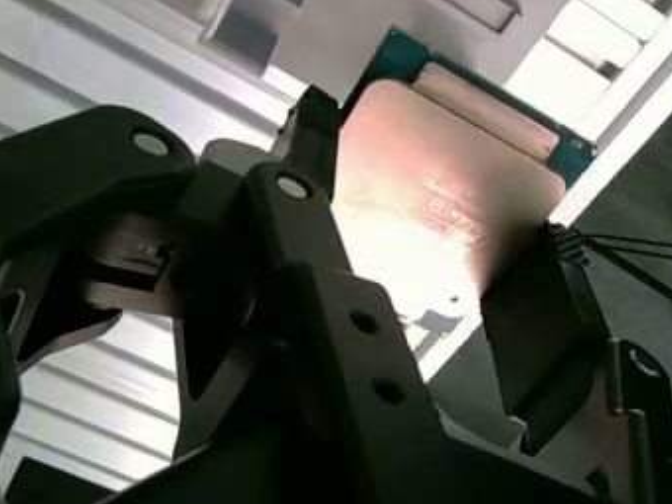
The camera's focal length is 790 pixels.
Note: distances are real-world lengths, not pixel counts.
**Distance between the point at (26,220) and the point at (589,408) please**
7.9 centimeters.

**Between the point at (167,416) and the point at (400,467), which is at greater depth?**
The point at (167,416).

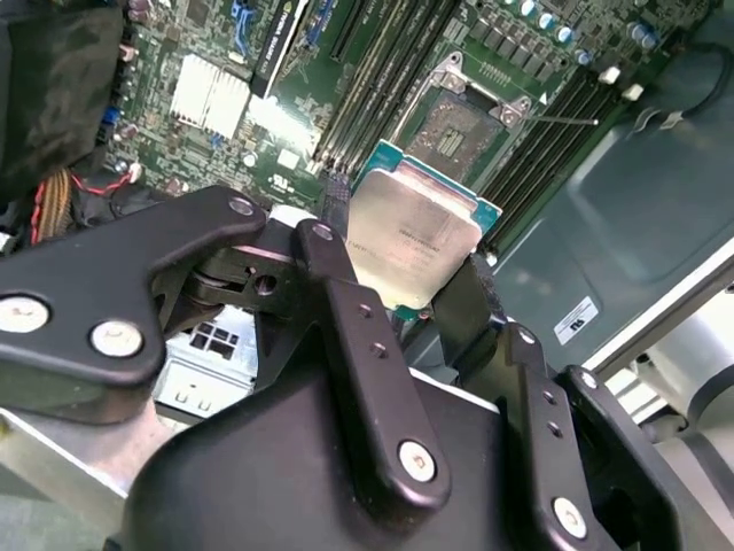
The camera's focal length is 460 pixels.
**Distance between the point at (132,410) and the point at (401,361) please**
4.2 centimeters.

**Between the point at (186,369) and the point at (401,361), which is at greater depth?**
The point at (186,369).

